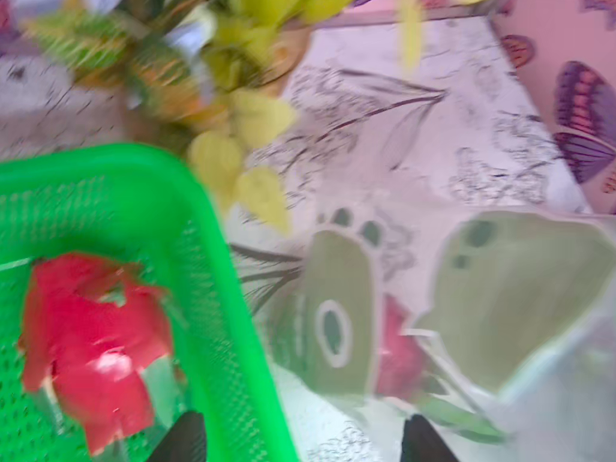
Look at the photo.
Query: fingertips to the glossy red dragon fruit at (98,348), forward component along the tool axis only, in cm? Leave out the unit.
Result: 12.8
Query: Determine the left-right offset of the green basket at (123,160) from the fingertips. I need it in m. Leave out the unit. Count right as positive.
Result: -0.138
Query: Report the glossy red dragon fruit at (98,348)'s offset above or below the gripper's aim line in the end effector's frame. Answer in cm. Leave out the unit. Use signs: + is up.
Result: -10.1
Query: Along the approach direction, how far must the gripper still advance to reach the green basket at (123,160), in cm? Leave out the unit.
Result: 22.5
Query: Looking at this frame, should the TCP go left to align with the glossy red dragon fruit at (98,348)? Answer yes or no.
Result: Yes
